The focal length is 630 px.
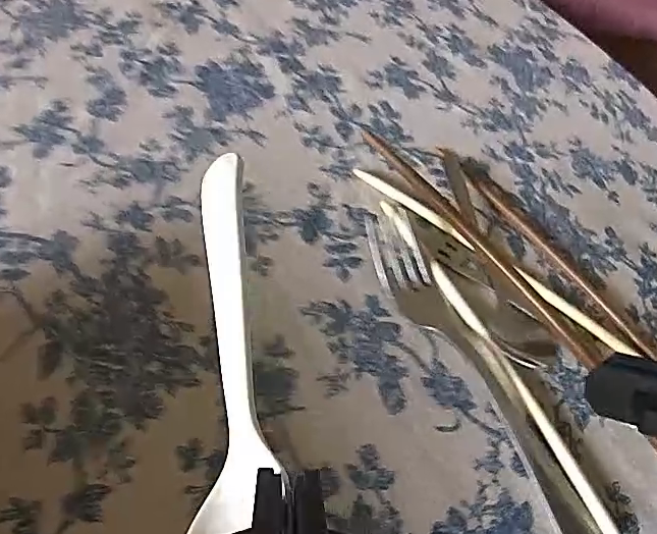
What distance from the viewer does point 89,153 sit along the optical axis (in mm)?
319

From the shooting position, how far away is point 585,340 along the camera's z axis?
0.28 meters

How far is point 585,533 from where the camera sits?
0.22 meters

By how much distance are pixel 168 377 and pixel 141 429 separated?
2.5 centimetres

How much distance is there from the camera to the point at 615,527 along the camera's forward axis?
215mm

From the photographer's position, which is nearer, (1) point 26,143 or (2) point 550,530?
(2) point 550,530

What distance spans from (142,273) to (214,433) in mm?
85

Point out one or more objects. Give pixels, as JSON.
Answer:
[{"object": "silver utensil", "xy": [226, 314]}]

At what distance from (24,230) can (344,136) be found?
18.3 cm

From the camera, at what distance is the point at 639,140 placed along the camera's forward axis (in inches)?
16.62

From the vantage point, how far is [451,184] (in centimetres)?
33.1

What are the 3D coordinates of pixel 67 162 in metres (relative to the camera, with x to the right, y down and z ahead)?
(-0.138, -0.058, 0.313)

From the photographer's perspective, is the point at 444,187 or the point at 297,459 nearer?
the point at 297,459

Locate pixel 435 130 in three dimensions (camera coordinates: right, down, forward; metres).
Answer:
(0.066, -0.084, 0.377)

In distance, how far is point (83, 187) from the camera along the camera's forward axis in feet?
0.99

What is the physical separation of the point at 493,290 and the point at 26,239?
0.733 ft

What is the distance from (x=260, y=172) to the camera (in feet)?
1.07

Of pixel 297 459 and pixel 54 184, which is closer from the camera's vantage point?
pixel 297 459
